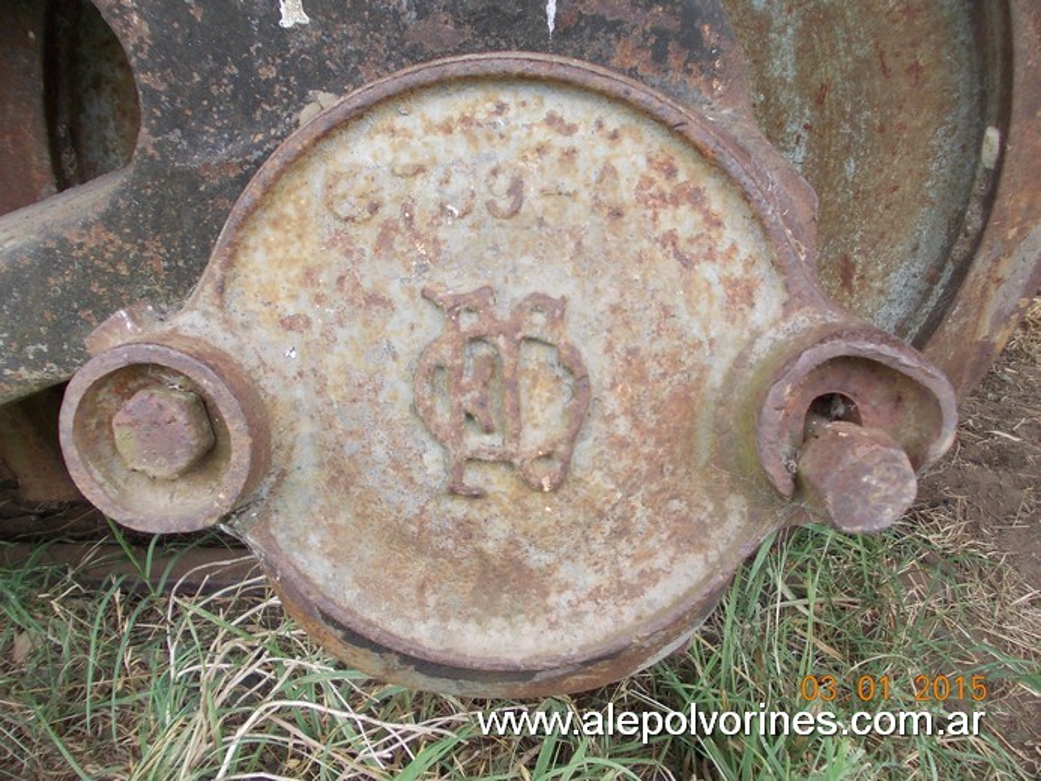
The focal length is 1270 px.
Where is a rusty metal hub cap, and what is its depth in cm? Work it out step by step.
Position in the image: (529, 374)
Edges: (72, 404), (938, 374)
Size in pixels = √((938 − 72)² + (404 − 374)²) = 867 px
True size ≈ 34.6 cm
Distance = focal length × true size ÷ size in pixels = 1270 × 34.6 ÷ 867 = 50.7 cm
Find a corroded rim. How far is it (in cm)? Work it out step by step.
Position in the image: (144, 490)
Edges: (62, 410), (263, 469)
Size in pixels = √((263 − 62)² + (469 − 410)²) = 209 px
True size ≈ 8.1 cm
Distance = focal length × true size ÷ size in pixels = 1270 × 8.1 ÷ 209 = 49.2 cm
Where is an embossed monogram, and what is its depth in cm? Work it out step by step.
Position in the image: (502, 388)
Edges: (473, 290), (532, 487)
Size in pixels = √((532 − 473)² + (487 − 290)²) = 206 px
True size ≈ 8.2 cm
Distance = focal length × true size ÷ size in pixels = 1270 × 8.2 ÷ 206 = 50.6 cm
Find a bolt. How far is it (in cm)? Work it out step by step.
Position in the image: (856, 476)
Edges: (805, 443), (906, 509)
Size in pixels = √((906 − 805)² + (509 − 443)²) = 121 px
True size ≈ 4.4 cm
Distance = focal length × true size ÷ size in pixels = 1270 × 4.4 ÷ 121 = 46.2 cm
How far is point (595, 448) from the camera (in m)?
0.509
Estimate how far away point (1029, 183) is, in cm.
62.6
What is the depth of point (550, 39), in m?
0.544
